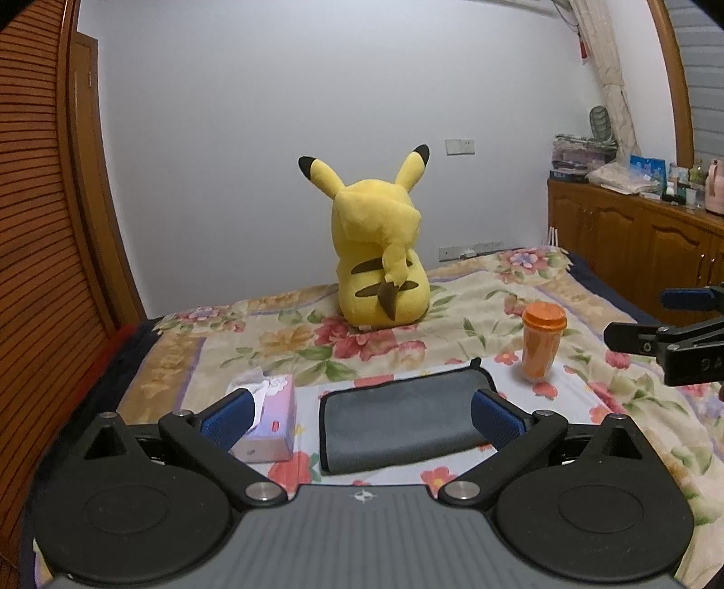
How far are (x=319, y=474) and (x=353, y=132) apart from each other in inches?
62.53

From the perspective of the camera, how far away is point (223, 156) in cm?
148.0

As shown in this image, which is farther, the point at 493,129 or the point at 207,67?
the point at 493,129

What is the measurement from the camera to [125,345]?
2.473ft

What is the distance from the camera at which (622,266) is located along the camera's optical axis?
4.239ft

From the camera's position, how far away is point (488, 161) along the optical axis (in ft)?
5.503

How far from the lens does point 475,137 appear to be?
63.31 inches

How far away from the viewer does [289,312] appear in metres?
0.987

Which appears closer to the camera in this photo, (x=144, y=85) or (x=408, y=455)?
(x=408, y=455)

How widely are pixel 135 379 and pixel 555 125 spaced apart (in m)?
2.341

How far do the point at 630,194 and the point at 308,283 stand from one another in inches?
68.44

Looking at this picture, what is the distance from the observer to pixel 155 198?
4.925 ft

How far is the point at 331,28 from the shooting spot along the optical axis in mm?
1266

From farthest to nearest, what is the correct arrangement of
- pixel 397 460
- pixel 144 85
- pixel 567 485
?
pixel 144 85 > pixel 397 460 > pixel 567 485

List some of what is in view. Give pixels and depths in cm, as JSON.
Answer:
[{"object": "grey towel", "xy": [398, 417], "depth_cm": 51.1}, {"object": "pink tissue box", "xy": [272, 422], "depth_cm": 46.1}, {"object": "orange cup", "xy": [541, 345], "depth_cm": 51.4}, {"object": "pale cloth", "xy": [575, 385], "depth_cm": 52.1}, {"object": "bed", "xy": [254, 345], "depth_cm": 83.8}, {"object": "yellow plush", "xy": [380, 258], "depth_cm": 78.8}]

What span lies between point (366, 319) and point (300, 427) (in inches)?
13.82

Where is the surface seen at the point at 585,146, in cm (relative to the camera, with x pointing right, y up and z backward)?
(118.2, 89.3, -136.2)

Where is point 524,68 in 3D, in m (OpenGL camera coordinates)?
(0.934, 1.434, -1.427)
